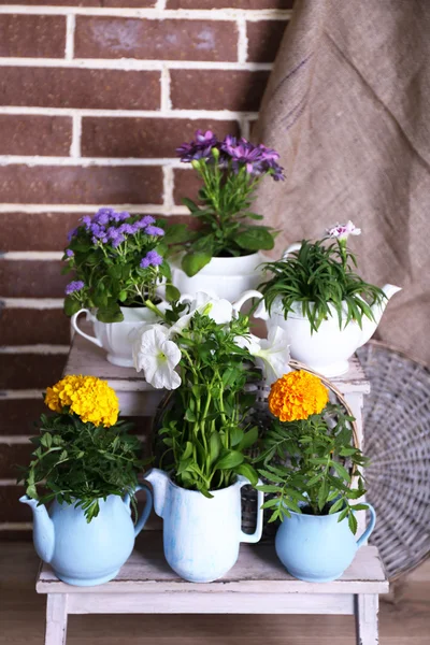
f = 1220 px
Q1. Could you tell me how far apart the potted plant at pixel (201, 433) and the white flower pot at pixel (327, 337) really are?
A1. roughly 0.19 meters

Q2. distance from the blue enamel pitcher at pixel (86, 539) to the white wooden shelf at pixel (224, 592)?
A2. roughly 0.18 meters

Q3. How much is the distance from the red brick at pixel (155, 40) to the point at (407, 255)?
A3. roughly 0.46 meters

Q4. Range to the white wooden shelf?
A4. roughly 1.44 meters

